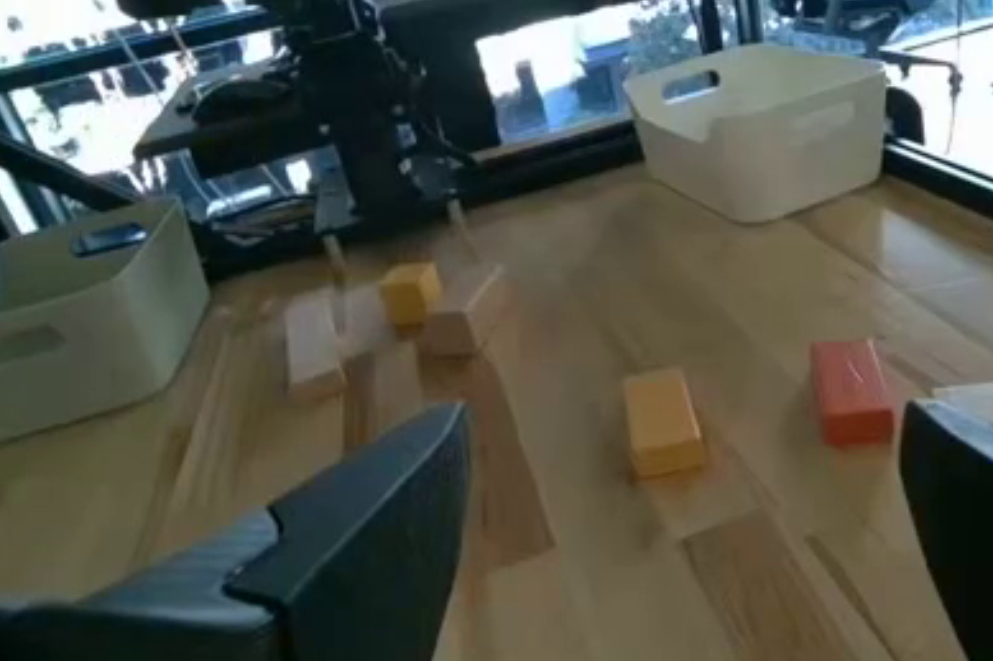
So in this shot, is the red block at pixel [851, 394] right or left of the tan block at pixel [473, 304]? right
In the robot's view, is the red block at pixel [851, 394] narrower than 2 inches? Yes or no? yes
